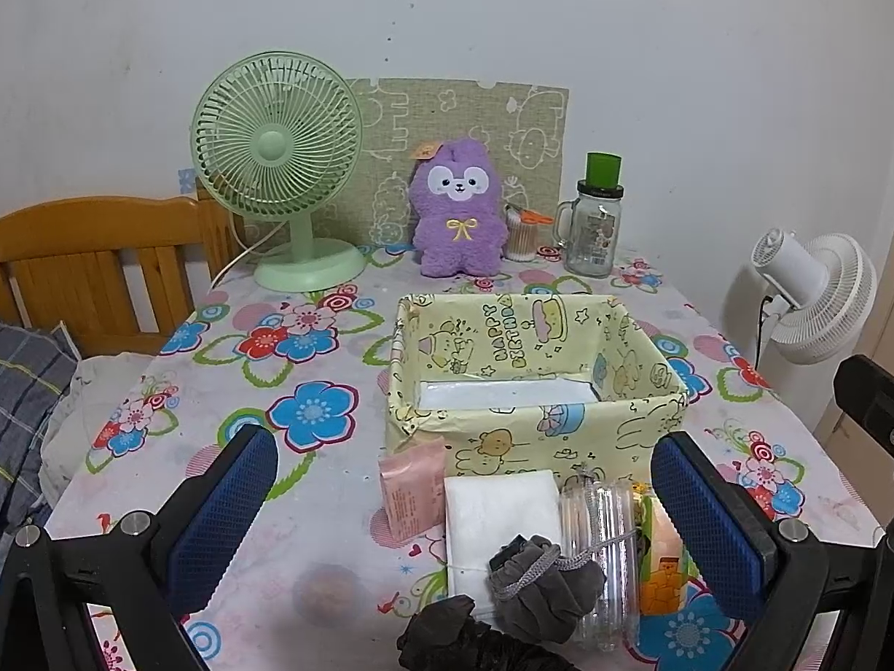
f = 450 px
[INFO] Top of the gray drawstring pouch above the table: 6.0 centimeters
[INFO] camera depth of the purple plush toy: 64.0 centimeters
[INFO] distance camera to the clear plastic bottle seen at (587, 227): 65.0 centimeters
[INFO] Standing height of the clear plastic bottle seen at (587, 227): 17.8 centimeters
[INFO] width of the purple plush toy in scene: 12.4 centimeters
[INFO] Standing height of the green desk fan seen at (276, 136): 30.1 centimeters
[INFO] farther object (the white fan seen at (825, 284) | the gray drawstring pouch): the white fan
